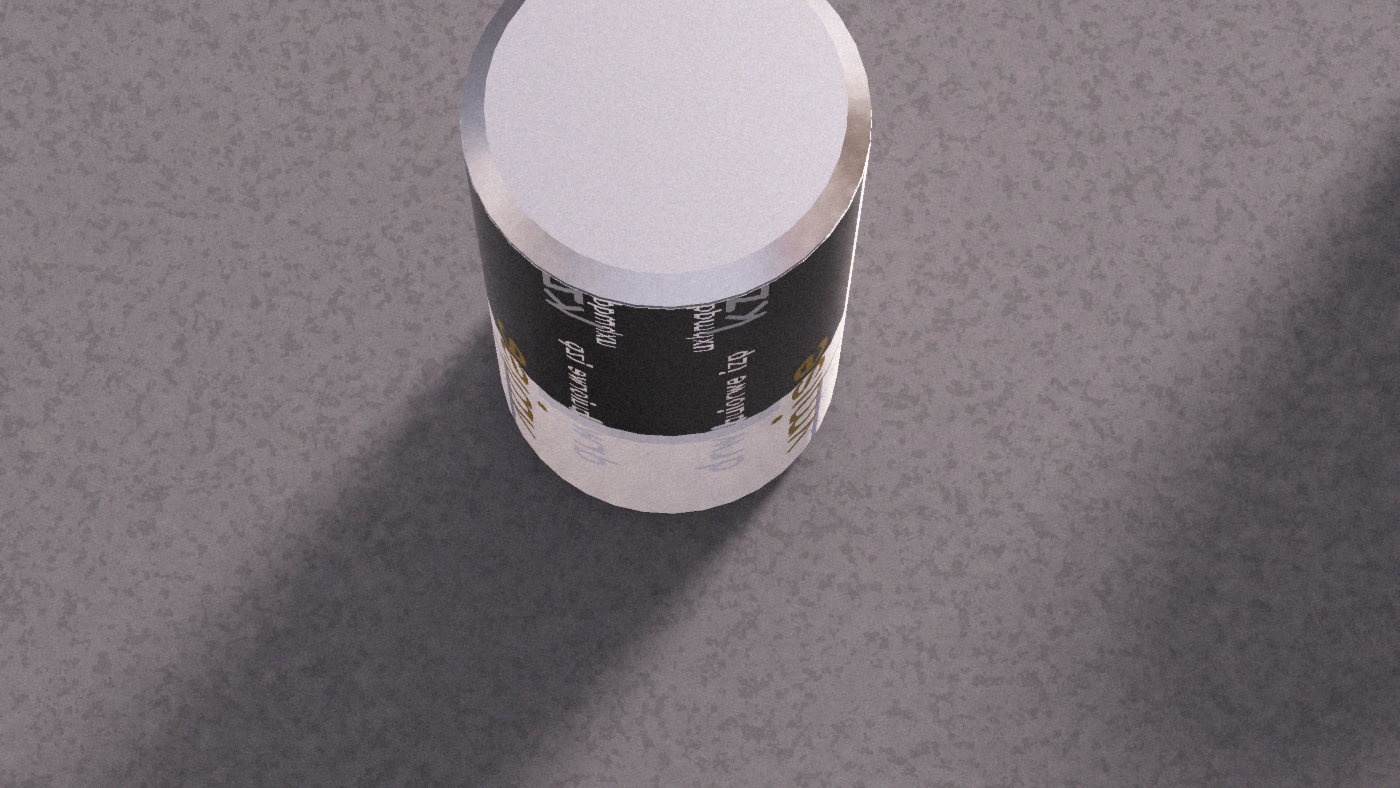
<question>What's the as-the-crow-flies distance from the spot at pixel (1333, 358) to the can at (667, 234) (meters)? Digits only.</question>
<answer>0.180</answer>
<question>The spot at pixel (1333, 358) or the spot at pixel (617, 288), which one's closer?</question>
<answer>spot at pixel (617, 288)</answer>
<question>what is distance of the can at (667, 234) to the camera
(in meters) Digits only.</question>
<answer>0.482</answer>
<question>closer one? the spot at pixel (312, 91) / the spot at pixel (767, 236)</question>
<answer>spot at pixel (767, 236)</answer>
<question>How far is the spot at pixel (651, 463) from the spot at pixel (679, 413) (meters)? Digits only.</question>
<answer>0.029</answer>
